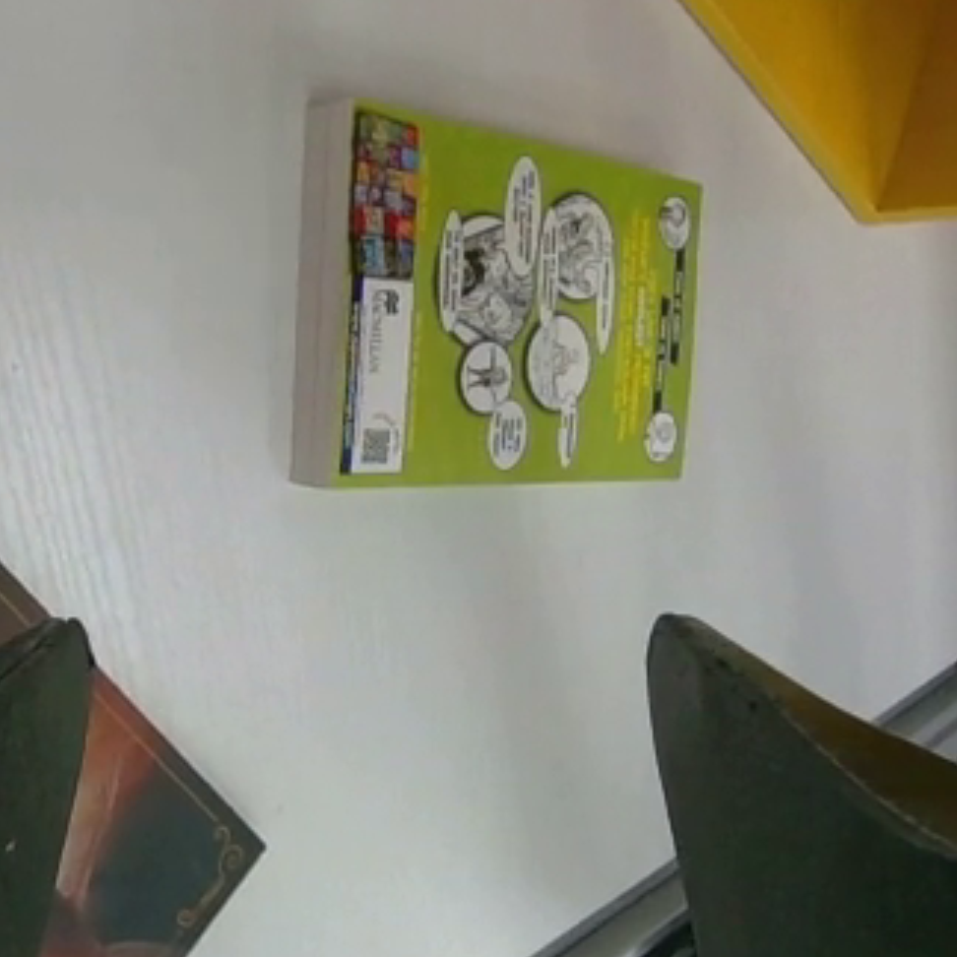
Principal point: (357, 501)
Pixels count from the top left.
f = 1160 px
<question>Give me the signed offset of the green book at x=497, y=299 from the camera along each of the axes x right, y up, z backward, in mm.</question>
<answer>(52, 75, -431)</answer>
